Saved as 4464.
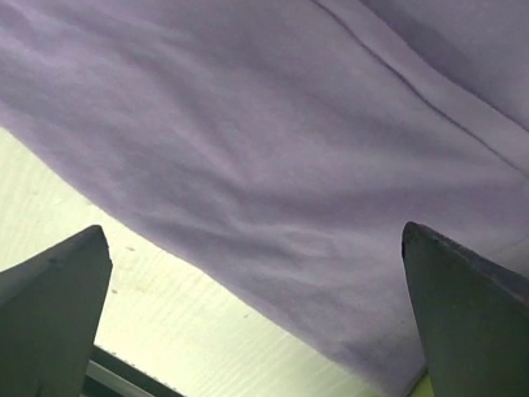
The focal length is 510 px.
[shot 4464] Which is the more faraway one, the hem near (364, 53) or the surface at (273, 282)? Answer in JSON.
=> {"result": "surface at (273, 282)"}
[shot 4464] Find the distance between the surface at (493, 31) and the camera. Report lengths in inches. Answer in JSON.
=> {"result_in": 6}
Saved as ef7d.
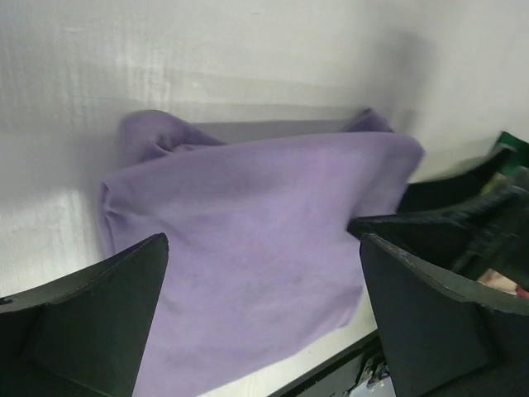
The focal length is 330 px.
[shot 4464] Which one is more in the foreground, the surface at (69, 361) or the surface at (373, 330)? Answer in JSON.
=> {"result": "surface at (69, 361)"}
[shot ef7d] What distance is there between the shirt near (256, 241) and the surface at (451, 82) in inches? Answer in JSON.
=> {"result_in": 11}
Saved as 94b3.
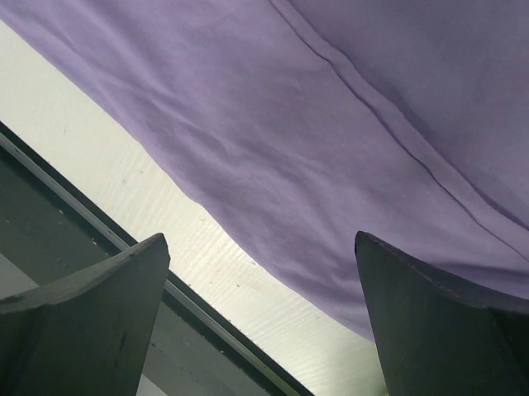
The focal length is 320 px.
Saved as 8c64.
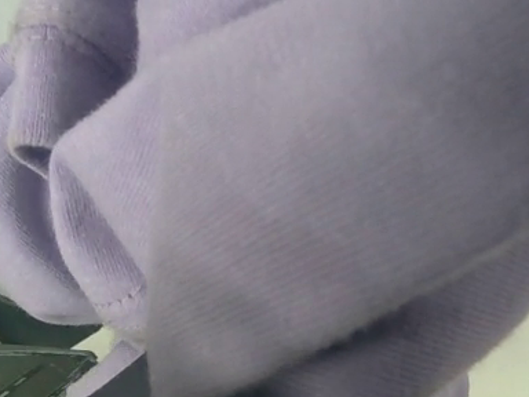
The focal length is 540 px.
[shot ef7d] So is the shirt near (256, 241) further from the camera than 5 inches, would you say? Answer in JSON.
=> {"result": true}
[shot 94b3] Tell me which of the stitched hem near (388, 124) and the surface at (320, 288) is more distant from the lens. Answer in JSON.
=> {"result": "surface at (320, 288)"}
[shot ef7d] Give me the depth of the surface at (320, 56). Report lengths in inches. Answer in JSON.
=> {"result_in": 9}
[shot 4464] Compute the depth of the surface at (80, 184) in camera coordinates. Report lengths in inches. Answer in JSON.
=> {"result_in": 8}
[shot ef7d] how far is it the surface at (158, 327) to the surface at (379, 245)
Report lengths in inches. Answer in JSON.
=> {"result_in": 6}
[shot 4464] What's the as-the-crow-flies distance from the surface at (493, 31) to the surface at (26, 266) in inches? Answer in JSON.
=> {"result_in": 6}
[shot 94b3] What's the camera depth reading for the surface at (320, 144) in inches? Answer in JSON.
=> {"result_in": 7}
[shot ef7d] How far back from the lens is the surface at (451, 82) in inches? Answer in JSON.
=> {"result_in": 13}
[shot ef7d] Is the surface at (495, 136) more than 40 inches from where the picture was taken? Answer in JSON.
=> {"result": false}
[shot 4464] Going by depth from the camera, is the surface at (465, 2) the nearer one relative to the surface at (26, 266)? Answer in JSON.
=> {"result": false}
